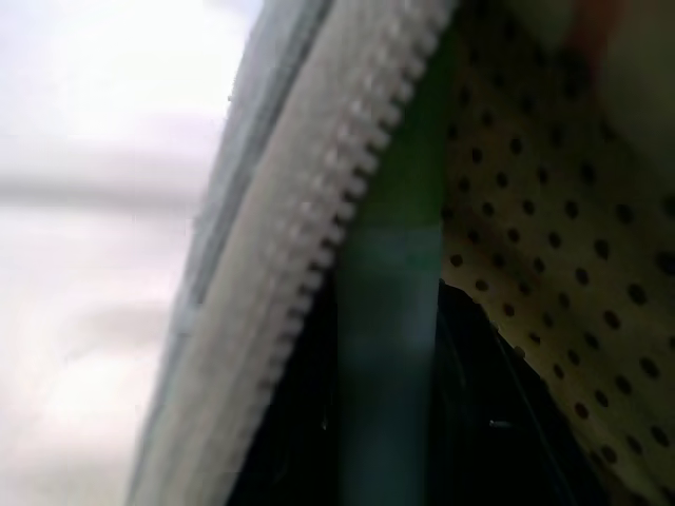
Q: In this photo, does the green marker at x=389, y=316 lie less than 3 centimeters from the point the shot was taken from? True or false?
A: False
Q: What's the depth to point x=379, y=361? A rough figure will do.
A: 7 centimeters
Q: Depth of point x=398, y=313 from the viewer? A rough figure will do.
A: 7 centimeters
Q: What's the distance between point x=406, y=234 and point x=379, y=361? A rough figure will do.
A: 2 centimeters
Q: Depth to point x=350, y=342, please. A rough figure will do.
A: 7 centimeters
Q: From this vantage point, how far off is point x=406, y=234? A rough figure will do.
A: 6 centimeters
